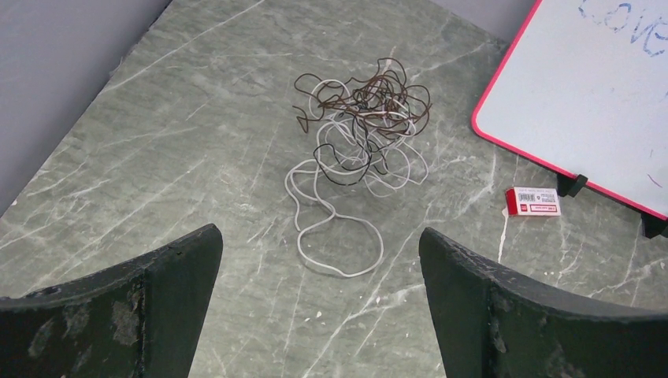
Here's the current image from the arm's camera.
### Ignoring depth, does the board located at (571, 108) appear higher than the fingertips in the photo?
yes

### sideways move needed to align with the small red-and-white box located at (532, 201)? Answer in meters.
0.264 metres to the right

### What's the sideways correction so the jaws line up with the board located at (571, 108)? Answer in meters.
0.310 metres to the right

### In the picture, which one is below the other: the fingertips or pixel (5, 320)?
pixel (5, 320)

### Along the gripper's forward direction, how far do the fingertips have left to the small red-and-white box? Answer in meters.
0.191 metres

